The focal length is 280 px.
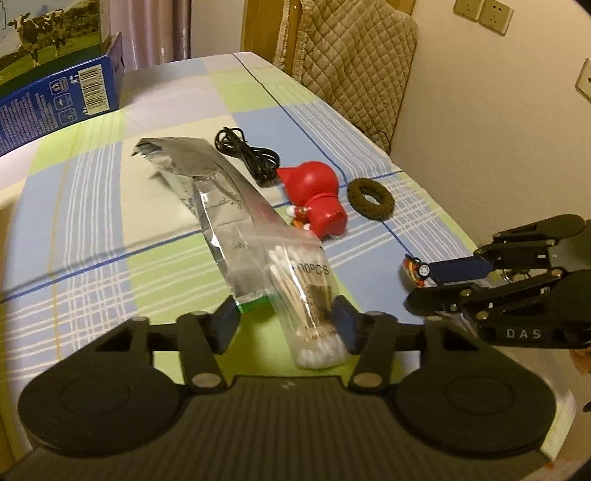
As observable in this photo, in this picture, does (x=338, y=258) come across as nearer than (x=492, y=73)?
Yes

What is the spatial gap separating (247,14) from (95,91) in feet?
1.216

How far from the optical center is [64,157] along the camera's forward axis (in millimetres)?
250

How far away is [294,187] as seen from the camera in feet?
0.727

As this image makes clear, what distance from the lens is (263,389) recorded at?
0.057m

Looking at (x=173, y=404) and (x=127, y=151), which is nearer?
(x=173, y=404)

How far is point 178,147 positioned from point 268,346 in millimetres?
160

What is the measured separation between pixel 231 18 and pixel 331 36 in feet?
0.851

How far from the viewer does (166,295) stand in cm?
17.8

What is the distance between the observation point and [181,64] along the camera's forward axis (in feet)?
1.479

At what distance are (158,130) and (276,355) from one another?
0.286m

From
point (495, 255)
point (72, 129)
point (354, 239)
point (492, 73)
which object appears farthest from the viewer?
point (492, 73)

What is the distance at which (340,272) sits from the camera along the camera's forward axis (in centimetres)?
21.0

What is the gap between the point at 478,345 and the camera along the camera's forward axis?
0.065 meters

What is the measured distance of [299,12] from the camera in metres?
0.447

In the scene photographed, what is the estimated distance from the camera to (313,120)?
1.142 ft

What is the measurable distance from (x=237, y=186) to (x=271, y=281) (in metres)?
0.073

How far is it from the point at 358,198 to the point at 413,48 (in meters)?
0.694

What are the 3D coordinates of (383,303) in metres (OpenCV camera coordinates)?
(0.073, 0.053, 0.197)

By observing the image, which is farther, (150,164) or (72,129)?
(72,129)

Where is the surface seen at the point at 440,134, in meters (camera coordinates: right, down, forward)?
(0.443, -0.289, 0.674)

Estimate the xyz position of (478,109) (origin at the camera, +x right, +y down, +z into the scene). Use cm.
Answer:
(49.5, -32.2, 53.5)

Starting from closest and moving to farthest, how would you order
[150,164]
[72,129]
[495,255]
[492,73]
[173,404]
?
[173,404]
[495,255]
[150,164]
[72,129]
[492,73]
